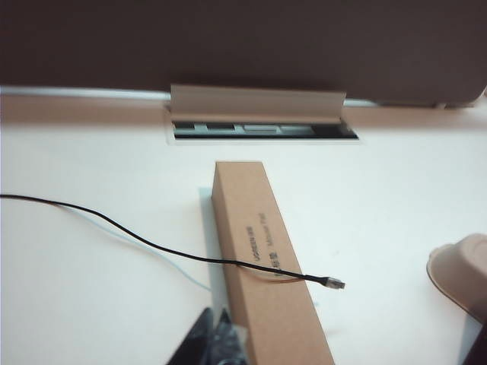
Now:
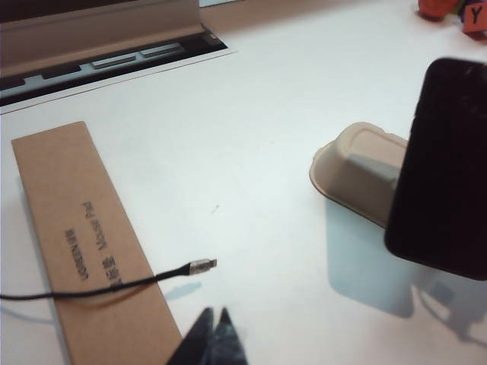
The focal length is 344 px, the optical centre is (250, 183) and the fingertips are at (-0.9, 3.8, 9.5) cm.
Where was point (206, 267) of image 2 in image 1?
[337, 286]
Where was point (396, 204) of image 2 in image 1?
out of view
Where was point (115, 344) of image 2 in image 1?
[274, 308]
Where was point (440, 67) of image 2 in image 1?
out of view
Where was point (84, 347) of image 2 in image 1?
[254, 302]
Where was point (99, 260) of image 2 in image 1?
[267, 252]
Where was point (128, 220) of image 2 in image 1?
[287, 233]
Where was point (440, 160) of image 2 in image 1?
out of view
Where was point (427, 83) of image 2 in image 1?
out of view
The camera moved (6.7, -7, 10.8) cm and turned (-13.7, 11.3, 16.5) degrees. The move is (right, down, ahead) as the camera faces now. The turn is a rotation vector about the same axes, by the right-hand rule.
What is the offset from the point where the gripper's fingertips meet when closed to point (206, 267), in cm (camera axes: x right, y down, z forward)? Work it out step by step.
Same point in image 1: (337, 286)
Lens distortion: small
Corrected for the turn = (337, 286) rotated by (13.7, -11.3, -16.5) degrees = (279, 182)
Parallax in y = 182 - 267 = -85 px
Pixels from centre = 182 - 183 = -1 px
Depth = (focal length * move down - pixels from centre * move ahead) / parallax = (344 * (-7) - (-1) * 10.8) / (-85) = (-2408 - (-10.8)) / (-85) = -2397.2 / (-85) = 28.2 cm
Right of the camera = (x - centre x) * depth / focal length = (206 - 250) * 28.2 / 344 = -3.6 cm
Down from the camera = (y - centre y) * depth / focal length = (267 - 183) * 28.2 / 344 = 6.9 cm
From the fingertips = (right, down, depth) - fingertips = (-3.6, 6.9, 28.2) - (-0.9, 3.8, 9.5) = (-2.7, 3.1, 18.7) cm
Would closing now pinch that exact spot? no
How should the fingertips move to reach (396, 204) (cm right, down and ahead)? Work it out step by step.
Same point in image 1: out of view, so can't triangulate
Depth by eye ~ 27.2 cm
Right of the camera = (x - centre x) * depth / focal length = (396 - 250) * 27.2 / 344 = 11.5 cm
Down from the camera = (y - centre y) * depth / focal length = (204 - 183) * 27.2 / 344 = 1.7 cm
From the fingertips = (right, down, depth) - fingertips = (11.5, 1.7, 27.2) - (-0.9, 3.8, 9.5) = (12.4, -2.1, 17.7) cm
Would closing now pinch that exact spot? no
